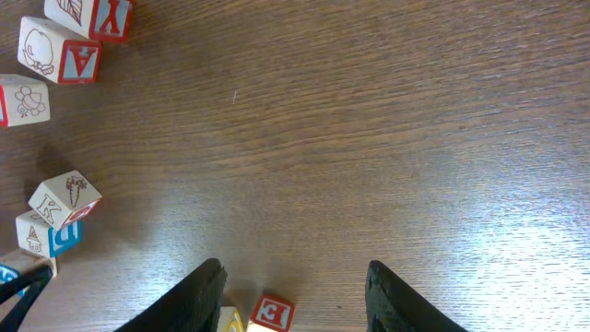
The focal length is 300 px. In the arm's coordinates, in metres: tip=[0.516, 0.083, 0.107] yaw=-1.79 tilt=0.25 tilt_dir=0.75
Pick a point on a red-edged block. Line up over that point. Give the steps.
Red-edged block: at (273, 313)
Spot straight below the gripper: (328, 171)
Offset right in the picture ≈ -0.037 m
Offset up in the picture ≈ -0.115 m
Picture right, in the arm's axes = (cos(yaw), sin(yaw)) = (cos(-1.79), sin(-1.79)) = (-0.217, -0.976)
Picture up, in the arm's axes = (-sin(yaw), cos(yaw)) = (0.976, -0.217)
Move = offset right * picture right + offset up * picture up = -0.037 * (-0.217, -0.976) + (-0.115) * (0.976, -0.217) = (-0.104, 0.061) m
Goal = tip + move = (0.516, 0.083) + (-0.104, 0.061) = (0.412, 0.144) m
Length of the move = sqrt((-0.104)^2 + 0.061^2) = 0.121 m
Lined up before moving (within 0.02 m)? 0.121 >= 0.02, so no
